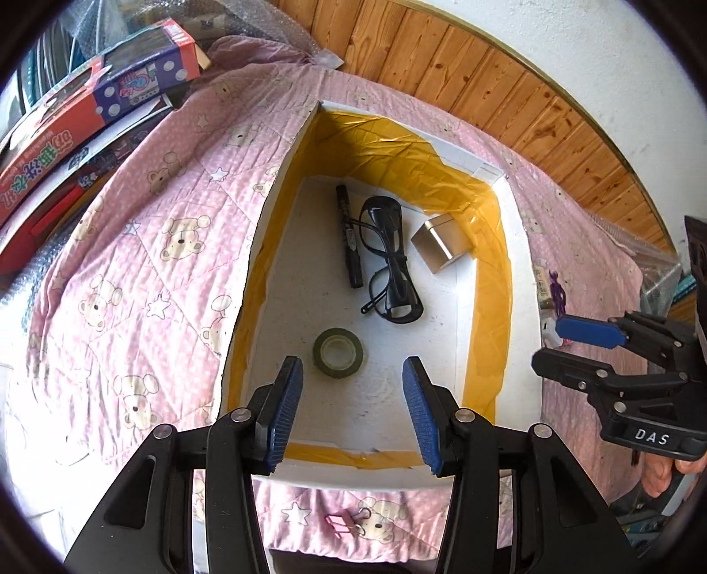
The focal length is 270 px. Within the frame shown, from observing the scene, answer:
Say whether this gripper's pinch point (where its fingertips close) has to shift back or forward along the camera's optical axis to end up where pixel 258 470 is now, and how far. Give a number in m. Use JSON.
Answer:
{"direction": "back", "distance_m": 0.067}

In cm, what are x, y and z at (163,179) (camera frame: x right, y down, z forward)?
(-24.0, -14.7, 27.0)

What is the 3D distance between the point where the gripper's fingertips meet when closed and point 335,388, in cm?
13.0

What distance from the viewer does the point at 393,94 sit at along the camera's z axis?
46.5 cm

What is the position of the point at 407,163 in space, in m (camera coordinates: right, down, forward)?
(0.065, -0.148, 0.281)

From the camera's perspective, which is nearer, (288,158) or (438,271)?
(288,158)

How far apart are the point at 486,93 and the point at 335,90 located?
0.333 meters

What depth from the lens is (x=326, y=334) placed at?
0.834 feet

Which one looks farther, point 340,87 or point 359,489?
point 340,87

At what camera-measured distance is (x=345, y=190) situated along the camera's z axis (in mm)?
318

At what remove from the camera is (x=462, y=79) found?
418mm

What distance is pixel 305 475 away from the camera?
120 mm

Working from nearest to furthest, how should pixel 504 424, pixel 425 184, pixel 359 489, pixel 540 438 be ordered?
pixel 540 438 < pixel 359 489 < pixel 504 424 < pixel 425 184

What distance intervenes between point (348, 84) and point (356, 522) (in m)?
0.702

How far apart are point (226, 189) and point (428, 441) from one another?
33.1 cm

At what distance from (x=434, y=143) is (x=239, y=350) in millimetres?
267

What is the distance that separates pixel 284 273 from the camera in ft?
0.898

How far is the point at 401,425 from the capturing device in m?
0.250

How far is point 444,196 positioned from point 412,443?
29.1 centimetres

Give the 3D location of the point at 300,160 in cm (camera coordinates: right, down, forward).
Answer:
(-4.9, -13.3, 24.7)

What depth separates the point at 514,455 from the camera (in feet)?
0.198

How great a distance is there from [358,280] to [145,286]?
9.15 inches

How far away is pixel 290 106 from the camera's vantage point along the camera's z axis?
0.379 meters

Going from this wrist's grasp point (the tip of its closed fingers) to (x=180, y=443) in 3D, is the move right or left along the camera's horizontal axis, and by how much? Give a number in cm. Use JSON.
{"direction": "left", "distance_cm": 5.2}

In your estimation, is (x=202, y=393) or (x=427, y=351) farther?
(x=427, y=351)

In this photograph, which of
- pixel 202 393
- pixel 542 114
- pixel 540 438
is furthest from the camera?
pixel 542 114

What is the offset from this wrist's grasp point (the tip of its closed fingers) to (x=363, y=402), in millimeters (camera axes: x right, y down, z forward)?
(13, 71, 119)
